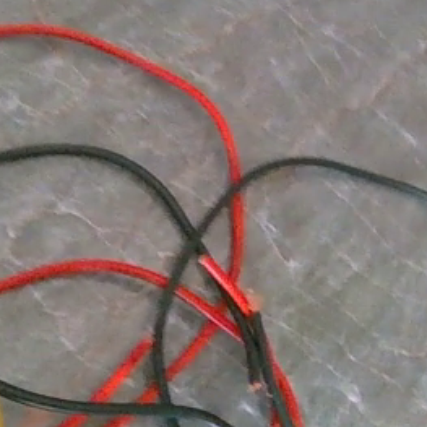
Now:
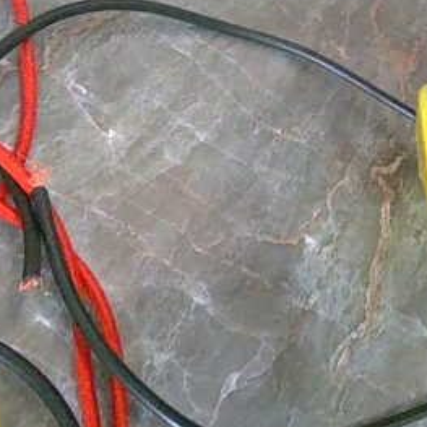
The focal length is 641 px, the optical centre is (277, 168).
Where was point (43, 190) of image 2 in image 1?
[258, 314]
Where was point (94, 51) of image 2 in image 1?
[280, 196]
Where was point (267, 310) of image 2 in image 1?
[401, 411]
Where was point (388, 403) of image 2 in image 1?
out of view
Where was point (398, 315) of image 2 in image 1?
out of view
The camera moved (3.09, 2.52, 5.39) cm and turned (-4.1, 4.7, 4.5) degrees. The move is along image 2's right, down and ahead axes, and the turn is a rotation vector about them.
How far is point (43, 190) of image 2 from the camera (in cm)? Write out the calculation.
Same point in image 1: (258, 314)
Lens distortion: small
With the camera's turn undone = (258, 314) rotated by (4.1, -4.7, -4.5) degrees = (215, 270)
Disparity in x = 215 - 43 = 172 px
Pixels from centre = 215 - 277 = -62 px
Depth = (focal length * move right - pixels from centre * move ahead) / disparity = (641 * 3.09 - (-62) * 5.39) / 172 = (1980.69 - (-334.18)) / 172 = 2314.87 / 172 = 13.5 cm
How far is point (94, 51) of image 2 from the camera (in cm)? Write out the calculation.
Same point in image 1: (280, 196)
Lens distortion: small
With the camera's turn undone = (280, 196) rotated by (4.1, -4.7, -4.5) degrees = (228, 152)
Disparity in x = 228 - 94 = 134 px
Pixels from centre = 228 - 277 = -49 px
Depth = (focal length * move right - pixels from centre * move ahead) / disparity = (641 * 3.09 - (-49) * 5.39) / 134 = (1980.69 - (-264.11)) / 134 = 2244.8 / 134 = 16.8 cm
